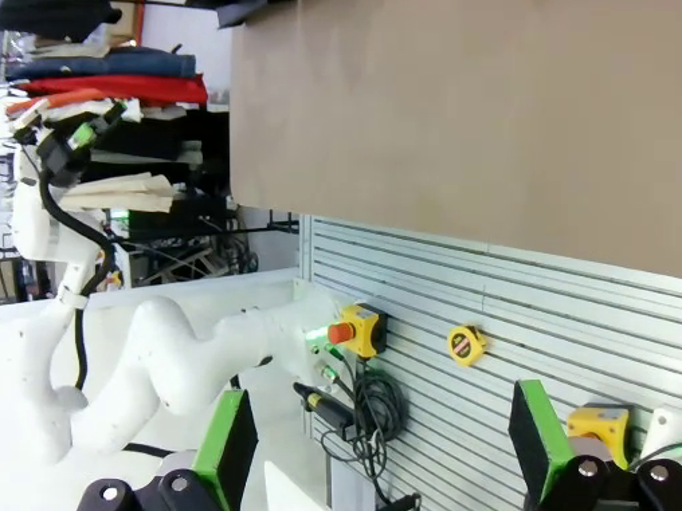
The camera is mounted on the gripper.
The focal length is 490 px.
[request] Estimate depth: pixel [498, 51]. Roughly is fine.
[reply] 480 millimeters
[request] Estimate depth: pixel [348, 213]. Roughly is fine.
[reply] 732 millimeters
[request] Estimate depth: pixel [343, 378]. Roughly is fine.
[reply] 962 millimeters
[request] Estimate depth: pixel [530, 70]. Roughly is fine.
[reply] 452 millimeters
